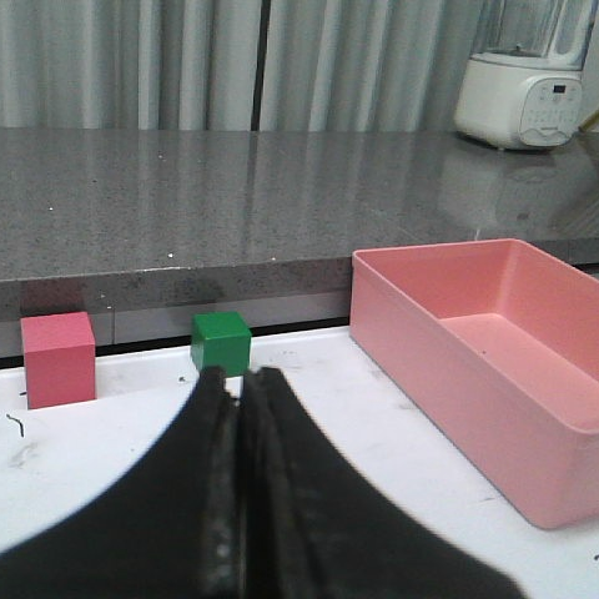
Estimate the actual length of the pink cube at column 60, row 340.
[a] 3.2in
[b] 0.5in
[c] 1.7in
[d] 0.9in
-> a
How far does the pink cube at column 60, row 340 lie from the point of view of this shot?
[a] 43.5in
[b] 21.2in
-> b
